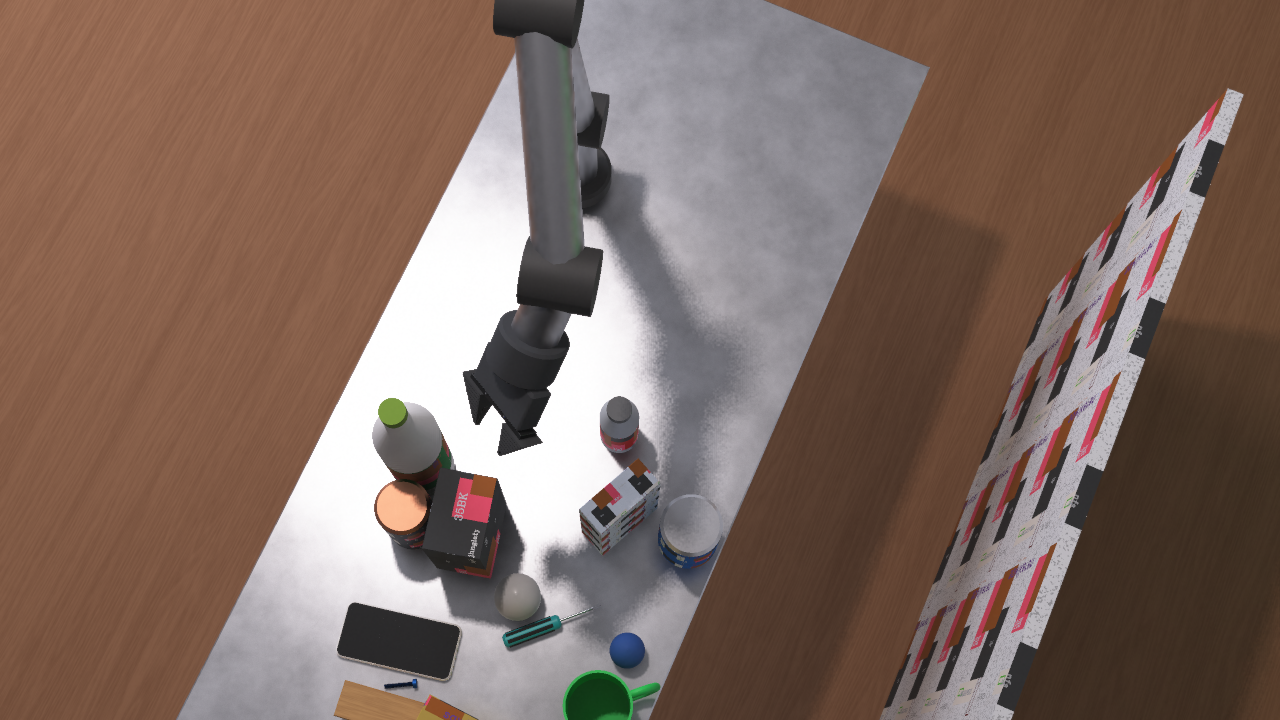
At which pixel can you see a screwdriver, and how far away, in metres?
[536,629], 1.932 metres

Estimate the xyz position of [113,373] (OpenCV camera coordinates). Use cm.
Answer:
(-88.1, 2.3, 268.0)

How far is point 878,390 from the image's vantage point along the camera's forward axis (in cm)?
269.2

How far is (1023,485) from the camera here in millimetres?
2151

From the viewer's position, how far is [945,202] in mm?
2782

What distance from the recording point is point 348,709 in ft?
6.11

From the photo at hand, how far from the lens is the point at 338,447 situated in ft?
6.58

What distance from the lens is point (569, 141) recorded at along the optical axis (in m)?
1.46

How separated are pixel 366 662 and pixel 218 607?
74.1 centimetres

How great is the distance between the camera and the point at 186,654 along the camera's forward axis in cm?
256.1

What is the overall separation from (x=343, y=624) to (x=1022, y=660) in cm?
80.0

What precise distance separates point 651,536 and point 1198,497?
1.13 m

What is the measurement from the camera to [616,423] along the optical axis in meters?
1.89

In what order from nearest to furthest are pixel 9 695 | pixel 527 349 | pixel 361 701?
pixel 527 349 < pixel 361 701 < pixel 9 695

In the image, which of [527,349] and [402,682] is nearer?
[527,349]

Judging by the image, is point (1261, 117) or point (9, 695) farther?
point (1261, 117)

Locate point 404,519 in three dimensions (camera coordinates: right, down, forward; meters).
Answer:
(-0.273, 0.185, 1.860)

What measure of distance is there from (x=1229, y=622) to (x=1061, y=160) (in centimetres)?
83.1
